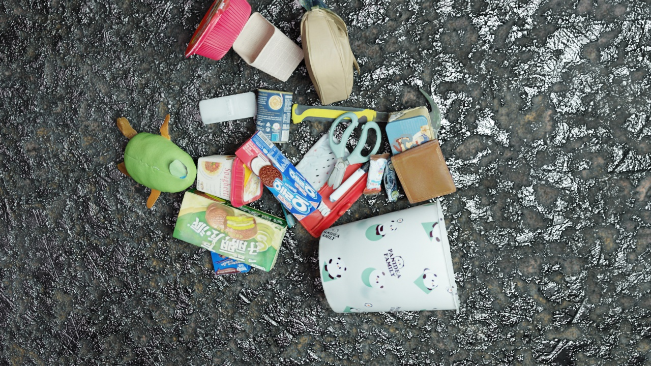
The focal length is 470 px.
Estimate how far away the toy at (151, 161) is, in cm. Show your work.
Endpoints: (117, 118), (158, 196)
Actual size ≈ 20.1 cm
Size in the image = sqrt((158 - 117)^2 + (196 - 118)^2) = 88 px
Depth = focal length * actual size / size in the image = 470 * 20.1 / 88 = 107.4 cm
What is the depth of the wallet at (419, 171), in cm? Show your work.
Endpoints: (413, 147), (433, 198)
Actual size ≈ 11.1 cm
Size in the image = sqrt((433 - 413)^2 + (198 - 147)^2) = 55 px
Depth = focal length * actual size / size in the image = 470 * 11.1 / 55 = 94.9 cm
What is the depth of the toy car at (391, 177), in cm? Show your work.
Endpoints: (388, 159), (394, 201)
Actual size ≈ 9.4 cm
Size in the image = sqrt((394 - 388)^2 + (201 - 159)^2) = 42 px
Depth = focal length * actual size / size in the image = 470 * 9.4 / 42 = 105.2 cm
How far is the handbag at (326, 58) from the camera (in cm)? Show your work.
Endpoints: (312, 0), (342, 100)
Actual size ≈ 20.8 cm
Size in the image = sqrt((342 - 312)^2 + (100 - 0)^2) = 104 px
Depth = focal length * actual size / size in the image = 470 * 20.8 / 104 = 94.0 cm
